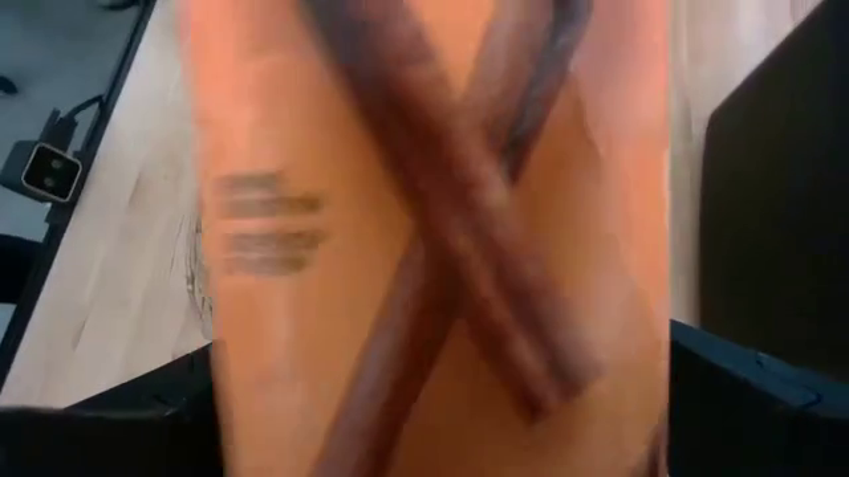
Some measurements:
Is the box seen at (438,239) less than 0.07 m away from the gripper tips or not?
yep

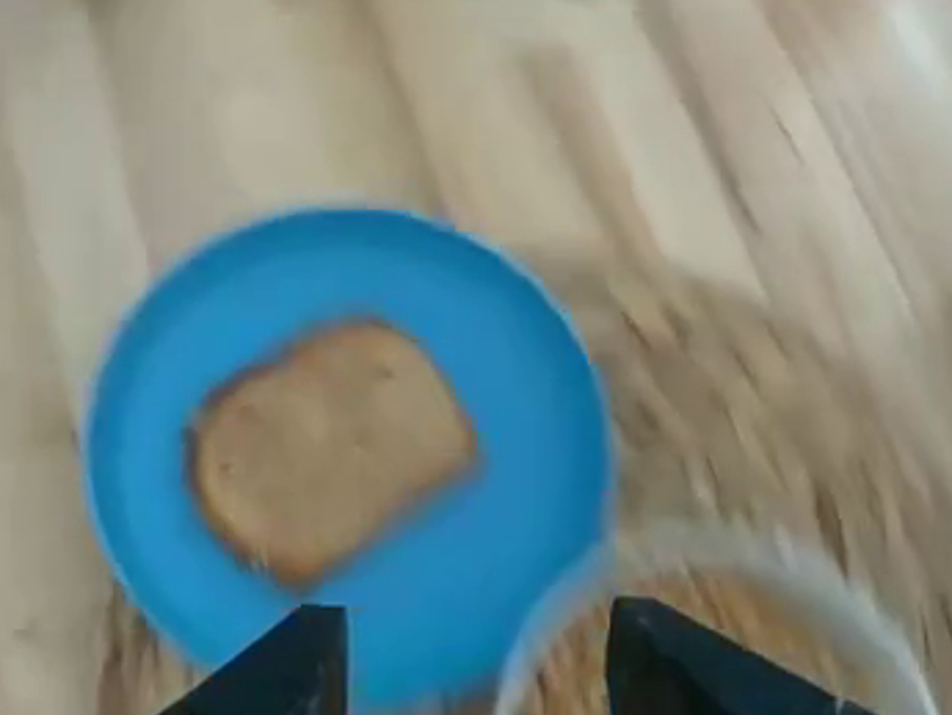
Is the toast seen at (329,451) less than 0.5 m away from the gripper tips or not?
yep

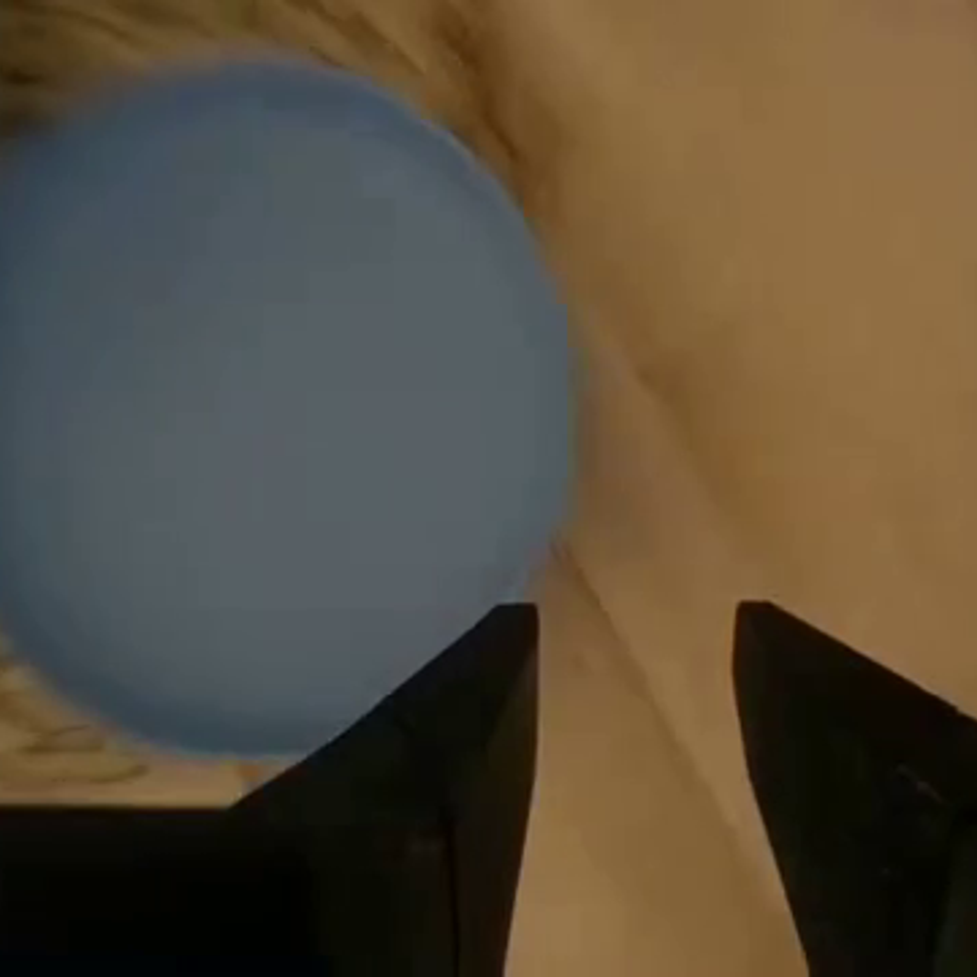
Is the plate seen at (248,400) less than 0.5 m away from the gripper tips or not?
yep

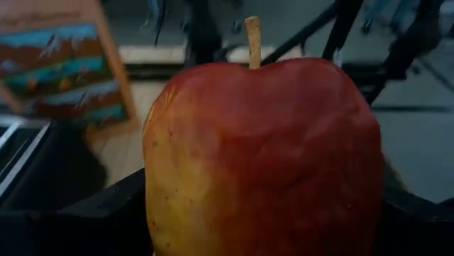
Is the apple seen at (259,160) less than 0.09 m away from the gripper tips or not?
yep

